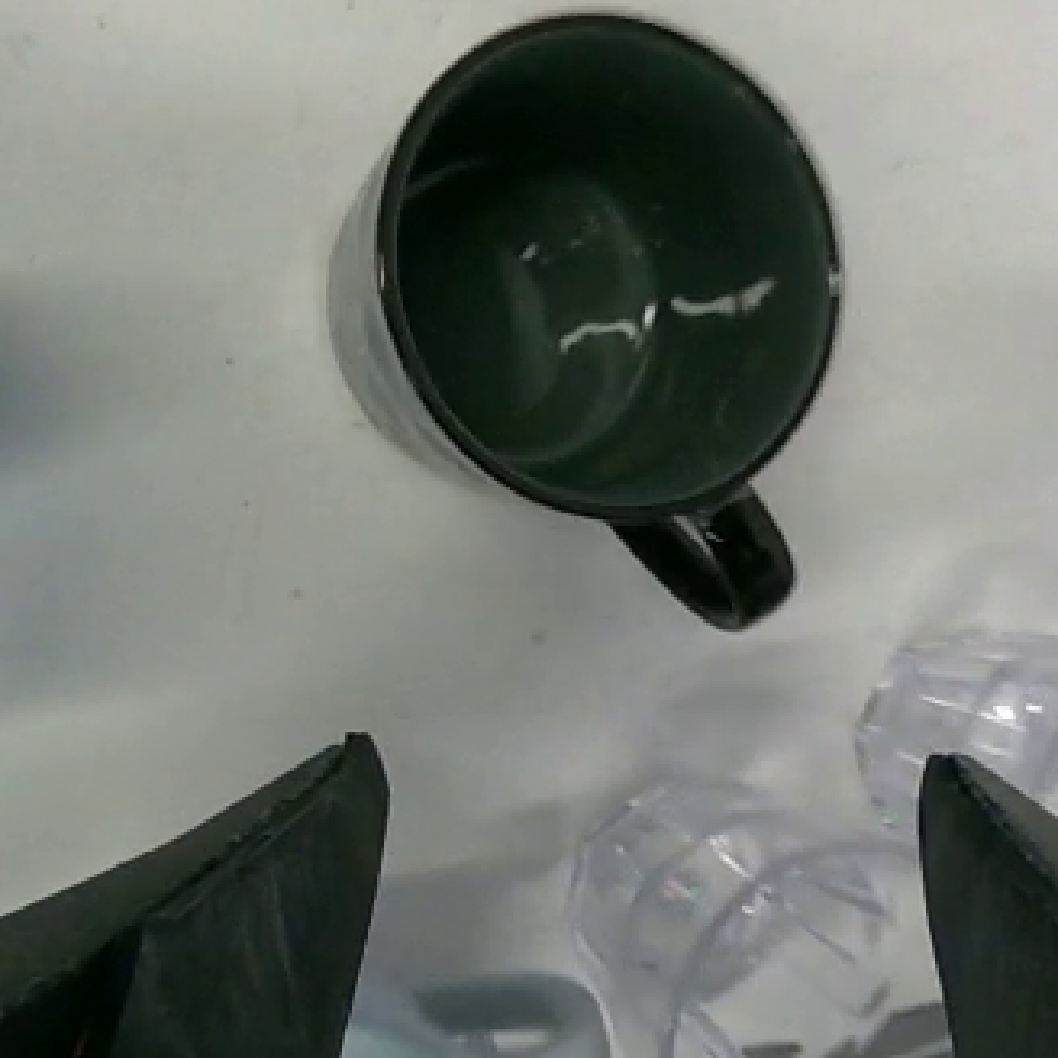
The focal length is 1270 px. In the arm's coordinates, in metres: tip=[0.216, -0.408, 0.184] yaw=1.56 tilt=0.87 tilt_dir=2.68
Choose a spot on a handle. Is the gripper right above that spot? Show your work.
Handle: at (720, 559)
Spot straight below the gripper: (347, 619)
Offset right in the image: about 0.060 m
Offset up in the image: about 0.019 m
Image right, in the arm's axes = (cos(yaw), sin(yaw)) = (cos(1.56), sin(1.56)) = (0.011, 1.000)
Image up, in the arm's axes = (-sin(yaw), cos(yaw)) = (-1.000, 0.011)
Move = offset right * image right + offset up * image up = 0.060 * (0.011, 1.000) + 0.019 * (-1.000, 0.011) = (-0.018, 0.060) m
Goal = tip + move = (0.216, -0.408) + (-0.018, 0.060) = (0.198, -0.348) m
Distance to move = sqrt((-0.018)^2 + 0.060^2) = 0.063 m
Lined up (within 0.02 m)? 0.063 >= 0.02, so no
